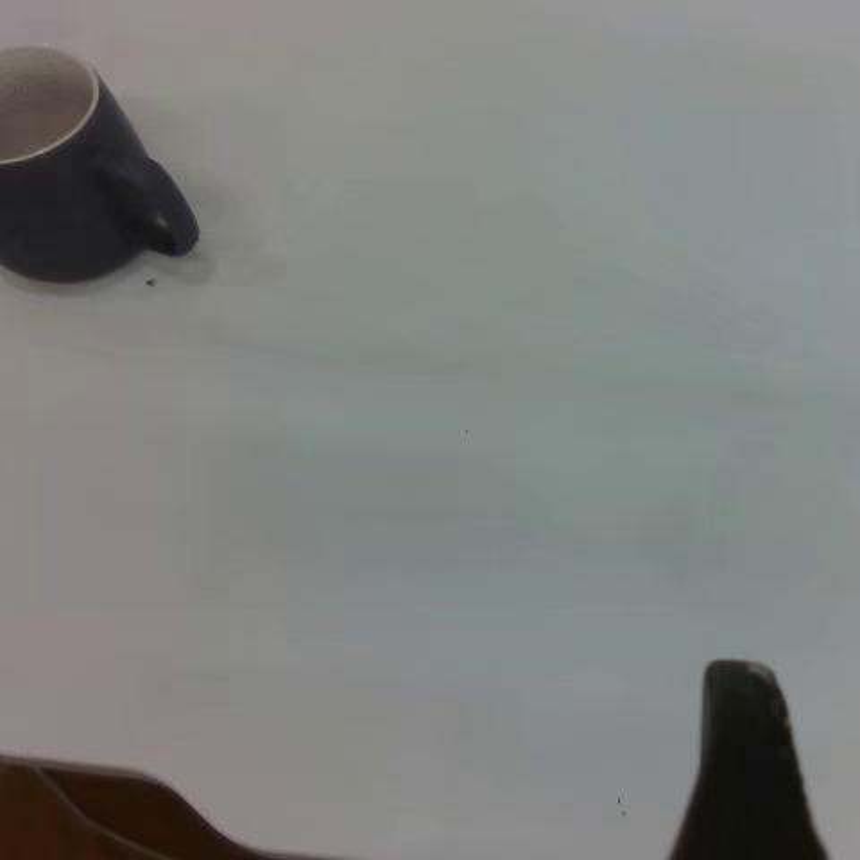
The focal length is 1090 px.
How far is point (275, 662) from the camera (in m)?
0.474
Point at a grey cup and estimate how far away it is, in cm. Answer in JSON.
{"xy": [52, 169], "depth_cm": 50.2}
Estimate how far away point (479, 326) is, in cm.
55.7
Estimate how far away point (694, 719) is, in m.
0.464
